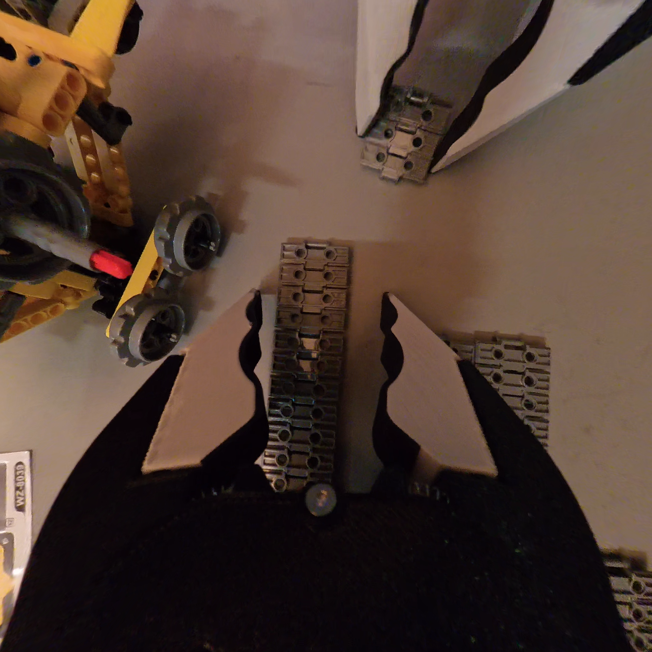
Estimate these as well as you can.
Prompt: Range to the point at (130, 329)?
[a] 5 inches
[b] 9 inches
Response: [a]

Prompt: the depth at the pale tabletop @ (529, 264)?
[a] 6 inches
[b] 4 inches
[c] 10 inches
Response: [a]

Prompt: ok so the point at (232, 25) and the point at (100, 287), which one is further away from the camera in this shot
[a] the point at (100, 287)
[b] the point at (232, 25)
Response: [b]

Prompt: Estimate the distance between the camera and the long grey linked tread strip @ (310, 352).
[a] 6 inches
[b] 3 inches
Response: [a]

